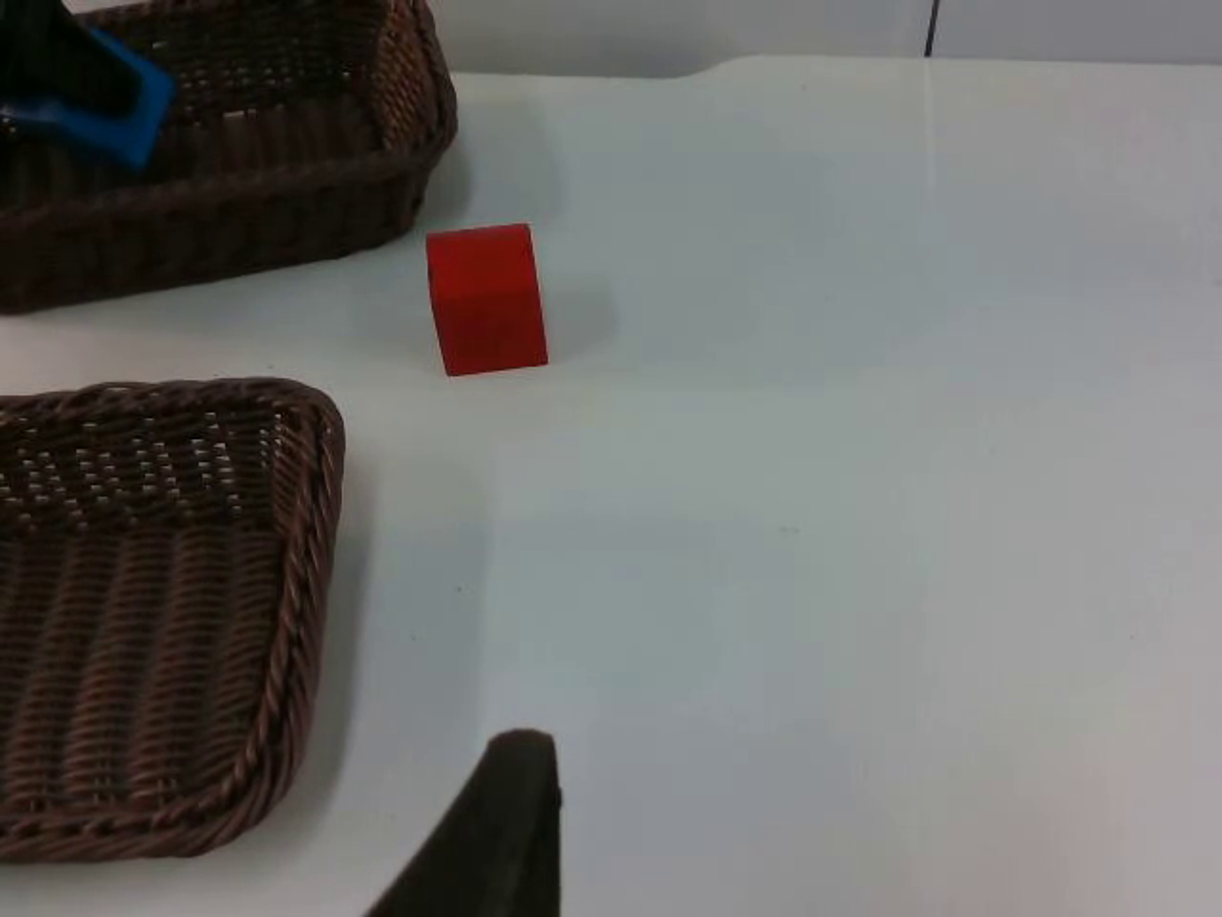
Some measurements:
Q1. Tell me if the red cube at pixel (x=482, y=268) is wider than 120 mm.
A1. No.

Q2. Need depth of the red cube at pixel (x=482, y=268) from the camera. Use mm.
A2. The camera is 533 mm from the red cube at pixel (x=482, y=268).

